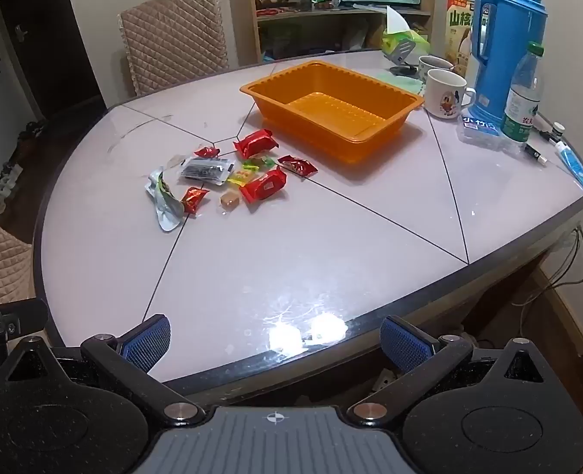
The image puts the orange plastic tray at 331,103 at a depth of 0.625 metres.
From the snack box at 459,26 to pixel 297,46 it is 1.073 metres.
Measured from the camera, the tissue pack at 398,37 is 0.738 metres away.
